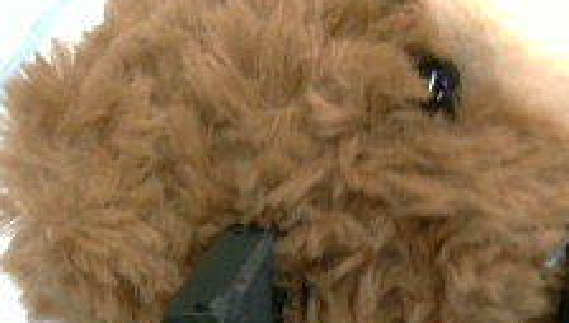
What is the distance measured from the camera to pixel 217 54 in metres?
0.101

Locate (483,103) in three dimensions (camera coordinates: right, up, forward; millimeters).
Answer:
(34, 10, 91)

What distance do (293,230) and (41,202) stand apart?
0.147 feet

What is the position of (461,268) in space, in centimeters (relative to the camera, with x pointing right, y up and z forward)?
(2.8, -1.7, 8.3)

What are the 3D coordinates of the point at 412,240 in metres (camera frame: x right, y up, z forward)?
(0.021, -0.013, 0.087)

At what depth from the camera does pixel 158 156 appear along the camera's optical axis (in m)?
0.101

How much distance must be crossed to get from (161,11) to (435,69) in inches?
2.05

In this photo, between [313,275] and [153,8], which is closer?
[313,275]

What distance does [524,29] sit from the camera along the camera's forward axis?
104 millimetres

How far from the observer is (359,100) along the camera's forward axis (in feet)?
0.301

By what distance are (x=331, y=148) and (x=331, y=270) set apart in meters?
0.020

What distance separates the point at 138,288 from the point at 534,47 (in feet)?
0.272

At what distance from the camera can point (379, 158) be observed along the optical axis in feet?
0.292

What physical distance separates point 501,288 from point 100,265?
6.6cm

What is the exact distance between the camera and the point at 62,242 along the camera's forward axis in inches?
3.86

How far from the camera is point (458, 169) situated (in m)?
0.086

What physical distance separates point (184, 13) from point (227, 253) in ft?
0.154

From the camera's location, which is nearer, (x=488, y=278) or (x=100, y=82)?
(x=488, y=278)

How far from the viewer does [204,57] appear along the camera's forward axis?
0.332ft

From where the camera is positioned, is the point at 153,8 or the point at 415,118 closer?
the point at 415,118

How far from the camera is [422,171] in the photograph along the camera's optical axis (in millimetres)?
88
